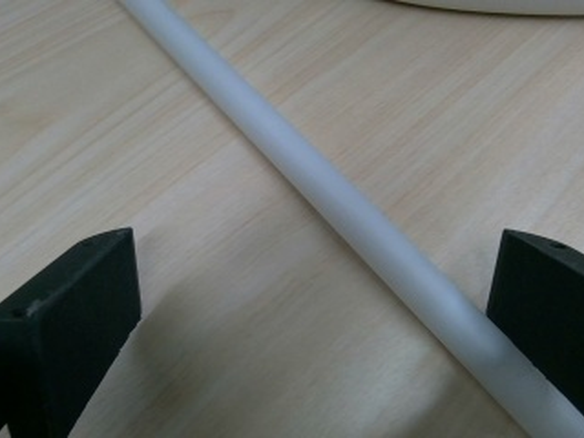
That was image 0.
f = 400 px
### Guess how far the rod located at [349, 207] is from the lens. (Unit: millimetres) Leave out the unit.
110

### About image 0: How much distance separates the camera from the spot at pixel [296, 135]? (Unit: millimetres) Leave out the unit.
121

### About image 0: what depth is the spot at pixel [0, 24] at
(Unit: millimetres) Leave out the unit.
149

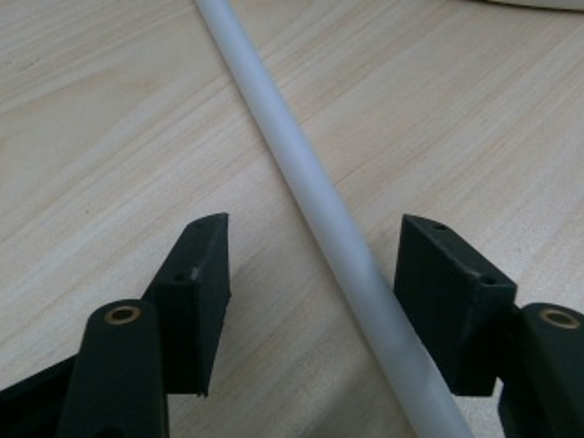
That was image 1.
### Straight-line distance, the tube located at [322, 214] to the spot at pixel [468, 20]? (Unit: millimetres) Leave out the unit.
117

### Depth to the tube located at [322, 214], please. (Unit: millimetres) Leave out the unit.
117

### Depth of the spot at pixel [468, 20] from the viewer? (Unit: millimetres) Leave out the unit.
168

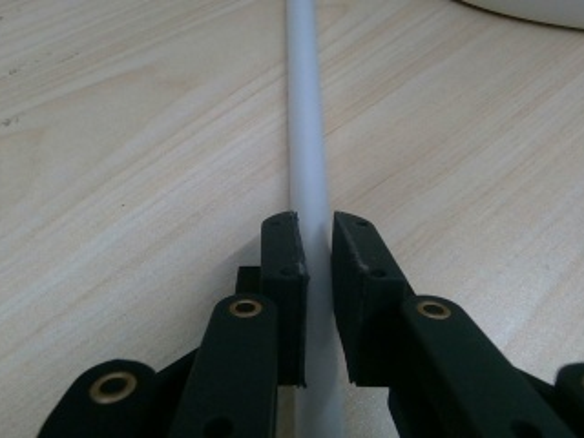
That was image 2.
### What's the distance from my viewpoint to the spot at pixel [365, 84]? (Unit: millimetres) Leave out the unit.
152

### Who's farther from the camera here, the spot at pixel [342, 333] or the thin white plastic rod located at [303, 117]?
thin white plastic rod located at [303, 117]

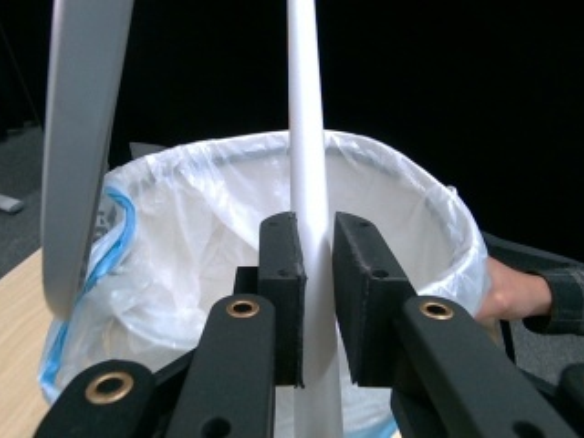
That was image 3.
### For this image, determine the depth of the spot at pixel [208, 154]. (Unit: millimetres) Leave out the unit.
288

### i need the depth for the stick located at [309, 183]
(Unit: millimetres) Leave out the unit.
115

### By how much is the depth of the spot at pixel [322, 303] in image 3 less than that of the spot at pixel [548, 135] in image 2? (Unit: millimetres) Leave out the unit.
51

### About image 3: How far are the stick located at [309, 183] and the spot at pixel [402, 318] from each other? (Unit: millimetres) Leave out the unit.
53

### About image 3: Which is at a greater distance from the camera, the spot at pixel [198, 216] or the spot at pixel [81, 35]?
spot at pixel [198, 216]

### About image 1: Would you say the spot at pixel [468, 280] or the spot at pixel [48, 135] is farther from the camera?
spot at pixel [48, 135]

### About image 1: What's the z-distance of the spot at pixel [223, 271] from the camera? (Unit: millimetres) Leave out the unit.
88

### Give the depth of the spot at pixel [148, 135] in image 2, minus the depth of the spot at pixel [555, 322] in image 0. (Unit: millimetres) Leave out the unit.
62

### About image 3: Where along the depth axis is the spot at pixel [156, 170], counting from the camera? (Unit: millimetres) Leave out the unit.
266

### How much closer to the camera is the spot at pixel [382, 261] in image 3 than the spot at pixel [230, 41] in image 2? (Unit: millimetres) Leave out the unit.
76

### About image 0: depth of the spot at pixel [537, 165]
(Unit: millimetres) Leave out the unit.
122

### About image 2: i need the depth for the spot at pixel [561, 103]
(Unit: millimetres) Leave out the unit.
154

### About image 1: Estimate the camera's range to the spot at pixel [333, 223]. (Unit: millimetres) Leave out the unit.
116

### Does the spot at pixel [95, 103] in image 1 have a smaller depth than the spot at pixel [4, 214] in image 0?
no

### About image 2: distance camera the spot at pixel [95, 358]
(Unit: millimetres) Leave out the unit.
99

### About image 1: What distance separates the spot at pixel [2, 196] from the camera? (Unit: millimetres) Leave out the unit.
118

